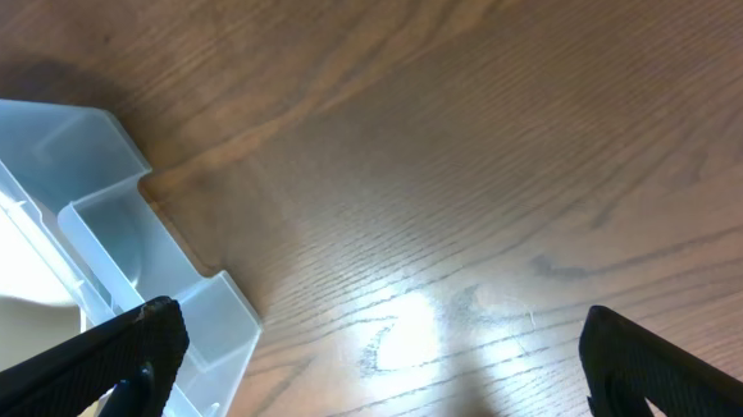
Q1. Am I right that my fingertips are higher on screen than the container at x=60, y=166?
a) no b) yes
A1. a)

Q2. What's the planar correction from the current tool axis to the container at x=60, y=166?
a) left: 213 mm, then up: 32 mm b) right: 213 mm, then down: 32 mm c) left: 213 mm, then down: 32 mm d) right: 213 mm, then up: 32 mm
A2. c)

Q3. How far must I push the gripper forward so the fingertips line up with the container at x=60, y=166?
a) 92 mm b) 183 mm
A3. b)

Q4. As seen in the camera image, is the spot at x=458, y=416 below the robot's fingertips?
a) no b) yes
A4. b)

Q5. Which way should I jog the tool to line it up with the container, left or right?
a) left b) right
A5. a)

